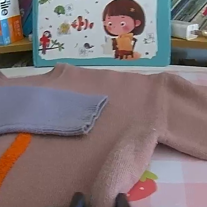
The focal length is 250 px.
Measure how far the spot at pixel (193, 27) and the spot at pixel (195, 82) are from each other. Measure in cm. 12.9 cm
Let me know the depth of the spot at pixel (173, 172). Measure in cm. 19.1 cm
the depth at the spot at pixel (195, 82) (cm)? 34.3 cm
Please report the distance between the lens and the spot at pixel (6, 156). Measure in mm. 211 mm
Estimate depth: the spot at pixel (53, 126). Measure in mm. 240 mm
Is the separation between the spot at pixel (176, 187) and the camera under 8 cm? Nope
